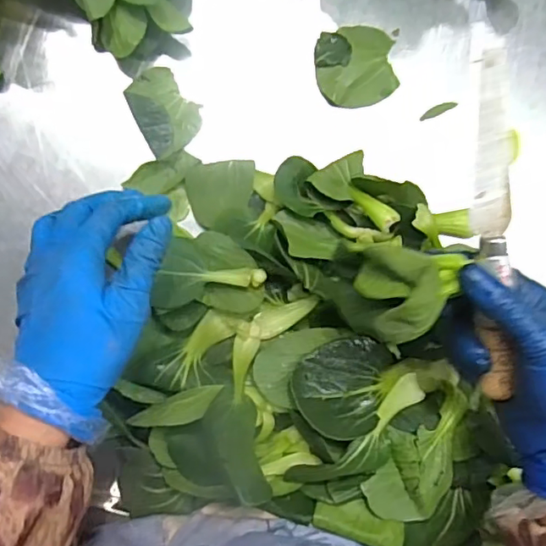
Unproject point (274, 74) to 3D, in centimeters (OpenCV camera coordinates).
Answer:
(0.1, -15.6, 42.8)

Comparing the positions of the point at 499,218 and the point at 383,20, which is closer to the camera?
the point at 499,218

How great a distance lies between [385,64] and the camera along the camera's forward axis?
0.41 meters

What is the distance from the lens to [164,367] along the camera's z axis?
14.17 inches

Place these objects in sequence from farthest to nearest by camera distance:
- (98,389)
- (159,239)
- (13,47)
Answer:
(13,47)
(159,239)
(98,389)

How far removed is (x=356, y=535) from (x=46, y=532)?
179 mm

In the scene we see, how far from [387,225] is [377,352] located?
0.291ft

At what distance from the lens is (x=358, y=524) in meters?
0.35

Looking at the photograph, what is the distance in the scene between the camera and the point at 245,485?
0.31 metres

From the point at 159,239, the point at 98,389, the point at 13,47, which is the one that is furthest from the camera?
the point at 13,47

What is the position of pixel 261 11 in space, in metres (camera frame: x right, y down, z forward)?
(-0.008, -0.200, 0.413)

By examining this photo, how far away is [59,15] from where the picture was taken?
1.307ft

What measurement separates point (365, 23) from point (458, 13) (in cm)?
7.5

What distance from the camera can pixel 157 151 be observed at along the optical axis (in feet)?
1.32

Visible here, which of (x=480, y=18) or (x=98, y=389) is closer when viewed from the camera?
(x=98, y=389)

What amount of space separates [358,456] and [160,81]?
0.29 meters

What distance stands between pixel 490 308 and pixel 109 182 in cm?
27.1

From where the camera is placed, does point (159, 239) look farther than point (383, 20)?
No

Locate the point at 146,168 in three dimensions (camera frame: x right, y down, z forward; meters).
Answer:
(-0.092, -0.076, 0.402)

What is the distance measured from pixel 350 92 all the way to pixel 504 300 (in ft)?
0.67

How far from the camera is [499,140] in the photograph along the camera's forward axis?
287 millimetres

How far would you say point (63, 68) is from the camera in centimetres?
39.9

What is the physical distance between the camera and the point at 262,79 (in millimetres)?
429
